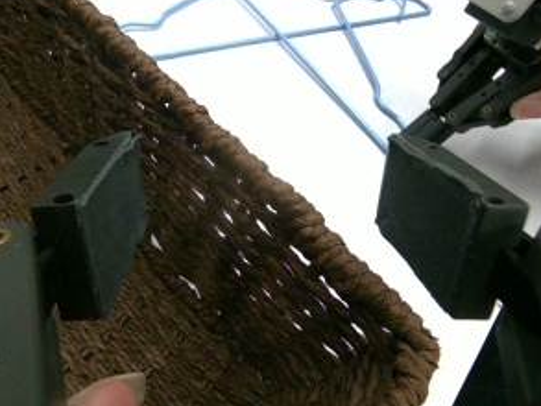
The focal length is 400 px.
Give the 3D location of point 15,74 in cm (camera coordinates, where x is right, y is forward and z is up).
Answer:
(-15.6, 23.3, 7.9)

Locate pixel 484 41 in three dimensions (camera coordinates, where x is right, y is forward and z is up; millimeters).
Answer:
(147, 286, 112)

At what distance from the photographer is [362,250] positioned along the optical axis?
0.888ft

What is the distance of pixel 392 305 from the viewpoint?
4.34 inches

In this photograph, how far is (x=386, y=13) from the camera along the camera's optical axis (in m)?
0.45

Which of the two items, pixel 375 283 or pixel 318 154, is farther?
pixel 318 154

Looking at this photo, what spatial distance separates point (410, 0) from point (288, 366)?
0.47 m

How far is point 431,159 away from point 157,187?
0.12 m

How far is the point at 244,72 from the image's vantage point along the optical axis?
12.90 inches

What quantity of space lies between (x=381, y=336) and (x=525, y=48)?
0.24m

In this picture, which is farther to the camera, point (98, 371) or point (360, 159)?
point (360, 159)

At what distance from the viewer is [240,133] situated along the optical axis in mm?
291

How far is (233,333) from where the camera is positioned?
197 mm

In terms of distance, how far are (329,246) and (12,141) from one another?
21.0 centimetres

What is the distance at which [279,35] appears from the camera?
0.37 metres

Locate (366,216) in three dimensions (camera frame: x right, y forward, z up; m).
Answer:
(0.067, 0.286, -0.010)

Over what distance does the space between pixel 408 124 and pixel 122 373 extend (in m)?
0.27

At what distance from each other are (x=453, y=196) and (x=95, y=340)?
171mm

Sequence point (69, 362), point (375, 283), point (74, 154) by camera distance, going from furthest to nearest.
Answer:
point (74, 154) → point (69, 362) → point (375, 283)

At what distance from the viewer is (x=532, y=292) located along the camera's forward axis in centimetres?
7.4

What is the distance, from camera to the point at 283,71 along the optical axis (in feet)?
1.13

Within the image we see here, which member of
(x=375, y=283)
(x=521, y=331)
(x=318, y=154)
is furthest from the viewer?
(x=318, y=154)

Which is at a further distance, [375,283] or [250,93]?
[250,93]
